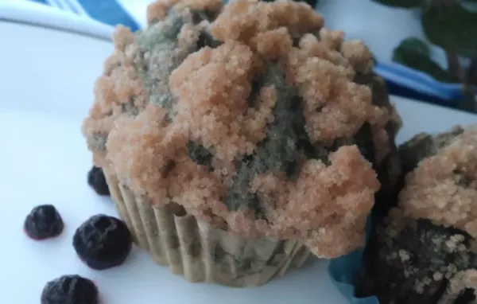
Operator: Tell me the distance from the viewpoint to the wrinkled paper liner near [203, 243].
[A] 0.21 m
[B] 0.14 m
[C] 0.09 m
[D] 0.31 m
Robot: A
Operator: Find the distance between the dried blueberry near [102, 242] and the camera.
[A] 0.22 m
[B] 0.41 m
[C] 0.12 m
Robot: A
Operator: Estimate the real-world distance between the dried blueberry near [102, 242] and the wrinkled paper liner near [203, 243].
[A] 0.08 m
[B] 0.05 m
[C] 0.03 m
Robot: C
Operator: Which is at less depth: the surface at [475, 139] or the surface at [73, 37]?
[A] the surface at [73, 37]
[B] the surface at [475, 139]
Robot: B
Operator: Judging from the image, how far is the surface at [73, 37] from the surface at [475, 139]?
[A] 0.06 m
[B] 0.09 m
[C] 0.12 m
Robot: C
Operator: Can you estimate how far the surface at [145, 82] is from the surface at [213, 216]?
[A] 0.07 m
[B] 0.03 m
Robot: B
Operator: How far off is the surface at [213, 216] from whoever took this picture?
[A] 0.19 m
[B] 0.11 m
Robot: A
